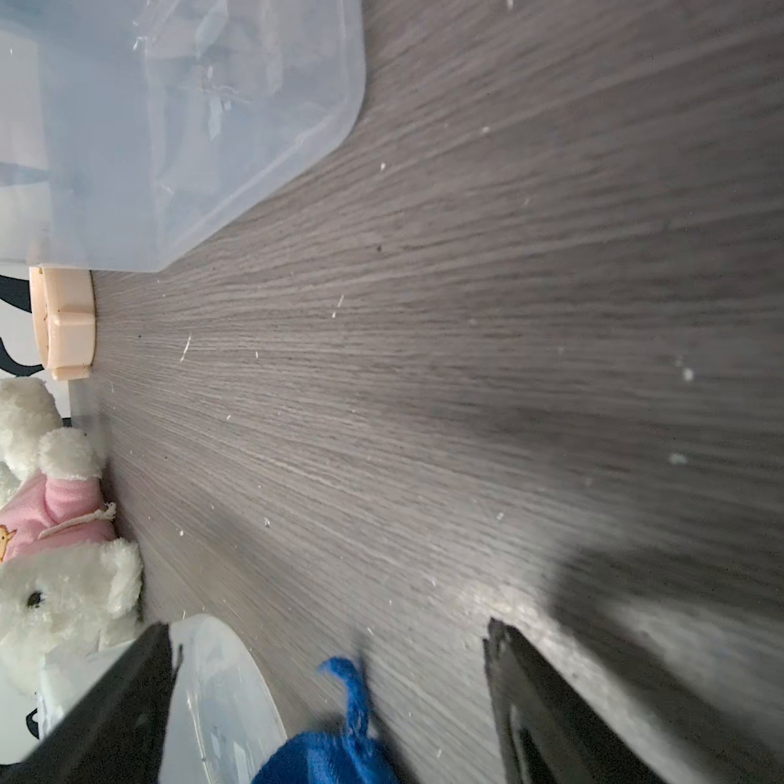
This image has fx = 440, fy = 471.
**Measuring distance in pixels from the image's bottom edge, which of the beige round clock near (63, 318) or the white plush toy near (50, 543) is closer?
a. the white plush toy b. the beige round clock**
a

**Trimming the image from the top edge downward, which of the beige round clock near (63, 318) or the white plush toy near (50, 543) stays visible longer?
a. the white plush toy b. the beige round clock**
a

